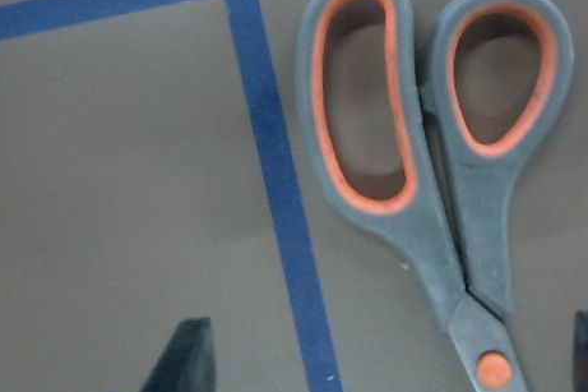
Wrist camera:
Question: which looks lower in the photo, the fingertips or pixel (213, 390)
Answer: Pixel (213, 390)

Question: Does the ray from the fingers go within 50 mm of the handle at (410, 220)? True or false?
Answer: True

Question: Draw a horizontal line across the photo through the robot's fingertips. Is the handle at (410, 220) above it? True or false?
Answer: True

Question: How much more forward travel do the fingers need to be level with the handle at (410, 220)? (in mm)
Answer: 9

